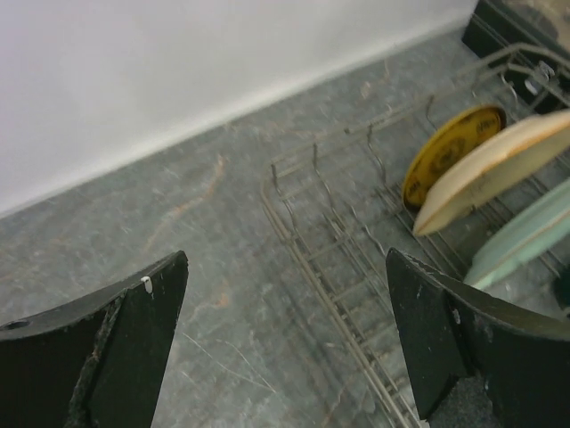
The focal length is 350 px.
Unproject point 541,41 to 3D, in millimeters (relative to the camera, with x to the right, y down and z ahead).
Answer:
(366, -252, 502)

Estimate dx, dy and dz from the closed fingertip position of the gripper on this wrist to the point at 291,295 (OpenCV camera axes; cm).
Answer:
(0.3, 7.9, 27.8)

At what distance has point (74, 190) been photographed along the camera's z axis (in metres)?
0.517

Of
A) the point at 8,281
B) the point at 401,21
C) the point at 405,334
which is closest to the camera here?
the point at 405,334

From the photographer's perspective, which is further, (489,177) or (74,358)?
(489,177)

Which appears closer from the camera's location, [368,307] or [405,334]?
[405,334]

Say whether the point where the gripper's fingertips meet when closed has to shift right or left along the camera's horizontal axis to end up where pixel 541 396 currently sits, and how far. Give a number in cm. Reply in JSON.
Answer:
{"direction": "right", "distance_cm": 4.6}

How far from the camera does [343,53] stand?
60.7 centimetres

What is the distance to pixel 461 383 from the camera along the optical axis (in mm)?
85

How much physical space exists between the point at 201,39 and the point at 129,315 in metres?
0.461

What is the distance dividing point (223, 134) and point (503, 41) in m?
0.469

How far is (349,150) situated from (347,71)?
17.2 cm

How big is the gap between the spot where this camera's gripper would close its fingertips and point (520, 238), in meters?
0.227

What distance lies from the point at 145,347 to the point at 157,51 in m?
0.446

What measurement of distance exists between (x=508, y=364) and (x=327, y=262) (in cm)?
37.7

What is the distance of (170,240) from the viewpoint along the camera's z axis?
47.1 cm

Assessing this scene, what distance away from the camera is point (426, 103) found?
1.834 ft

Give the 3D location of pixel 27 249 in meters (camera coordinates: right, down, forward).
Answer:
(-0.363, 0.047, 0.476)

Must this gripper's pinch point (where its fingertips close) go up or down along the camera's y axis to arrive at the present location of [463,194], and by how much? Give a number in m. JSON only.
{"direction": "up", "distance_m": 0.043}

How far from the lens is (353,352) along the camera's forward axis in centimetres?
38.5

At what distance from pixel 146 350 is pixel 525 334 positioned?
100mm

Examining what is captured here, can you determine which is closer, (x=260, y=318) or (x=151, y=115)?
(x=260, y=318)

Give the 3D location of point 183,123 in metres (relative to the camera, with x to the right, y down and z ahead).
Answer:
(-0.170, -0.147, 0.558)

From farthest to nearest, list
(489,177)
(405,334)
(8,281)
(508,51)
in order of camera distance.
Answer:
(508,51), (8,281), (489,177), (405,334)

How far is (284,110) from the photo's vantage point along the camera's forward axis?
57.0cm

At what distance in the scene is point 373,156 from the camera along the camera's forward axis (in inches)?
20.37

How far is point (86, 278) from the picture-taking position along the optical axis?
45.1 cm
